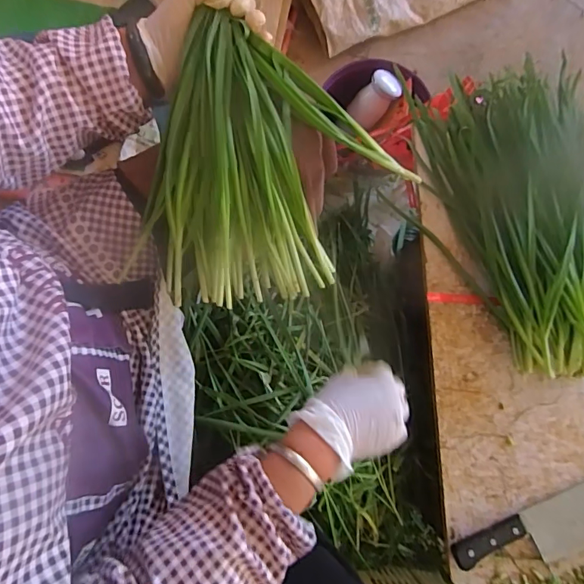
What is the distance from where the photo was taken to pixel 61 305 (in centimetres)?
29.4

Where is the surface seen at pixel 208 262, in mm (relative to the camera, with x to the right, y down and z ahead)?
(-85, -30, 435)

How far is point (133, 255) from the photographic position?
46.0cm

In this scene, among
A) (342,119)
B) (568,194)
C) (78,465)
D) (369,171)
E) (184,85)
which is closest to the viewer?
(78,465)

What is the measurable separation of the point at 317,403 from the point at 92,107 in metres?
0.354

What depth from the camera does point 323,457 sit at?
406 millimetres

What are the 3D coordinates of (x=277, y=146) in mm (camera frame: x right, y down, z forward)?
(-15, -135, 406)

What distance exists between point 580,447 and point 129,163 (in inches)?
26.07

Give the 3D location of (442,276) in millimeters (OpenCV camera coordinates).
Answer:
(207, -22, 639)

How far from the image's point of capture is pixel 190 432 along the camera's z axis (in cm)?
49.3

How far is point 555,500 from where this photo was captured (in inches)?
23.91

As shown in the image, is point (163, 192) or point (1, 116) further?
point (163, 192)

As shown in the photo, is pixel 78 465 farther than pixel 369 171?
No

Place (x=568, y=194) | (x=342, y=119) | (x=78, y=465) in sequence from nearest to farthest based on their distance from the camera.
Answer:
(x=78, y=465), (x=342, y=119), (x=568, y=194)

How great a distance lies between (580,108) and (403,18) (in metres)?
0.528

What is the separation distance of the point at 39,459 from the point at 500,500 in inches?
22.10

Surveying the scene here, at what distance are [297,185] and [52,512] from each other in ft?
1.056

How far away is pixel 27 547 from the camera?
0.250m

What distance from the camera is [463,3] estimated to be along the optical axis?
1050 mm

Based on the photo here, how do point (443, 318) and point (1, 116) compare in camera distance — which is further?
point (443, 318)

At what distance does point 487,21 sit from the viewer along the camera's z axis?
3.502ft

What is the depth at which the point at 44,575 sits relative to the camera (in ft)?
0.865

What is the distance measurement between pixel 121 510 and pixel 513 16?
1280 millimetres
